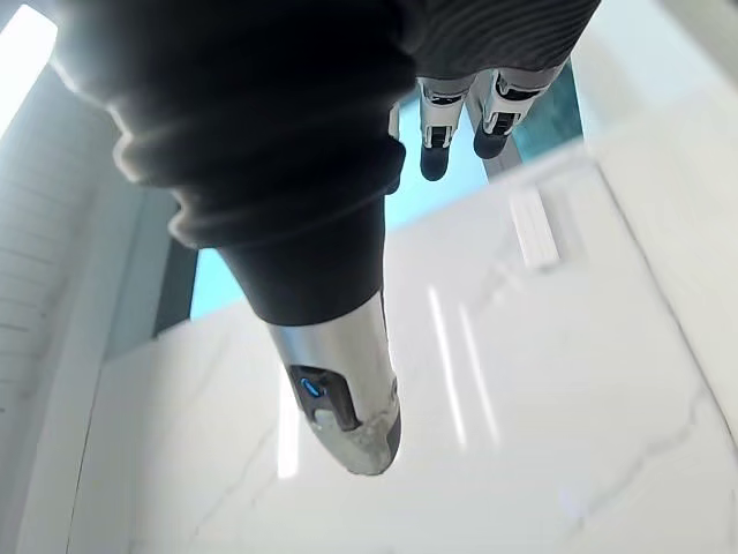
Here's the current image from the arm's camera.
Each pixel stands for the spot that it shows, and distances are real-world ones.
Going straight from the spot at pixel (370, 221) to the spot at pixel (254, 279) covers 0.02m.
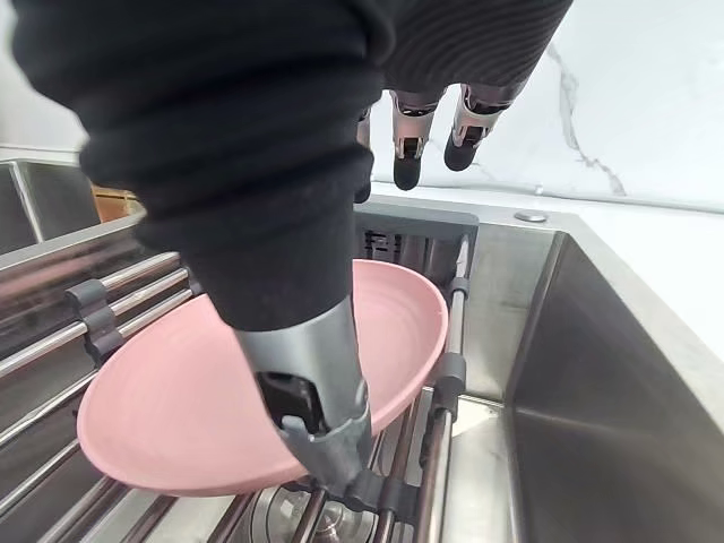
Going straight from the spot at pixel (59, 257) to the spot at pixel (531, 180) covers 0.47m.
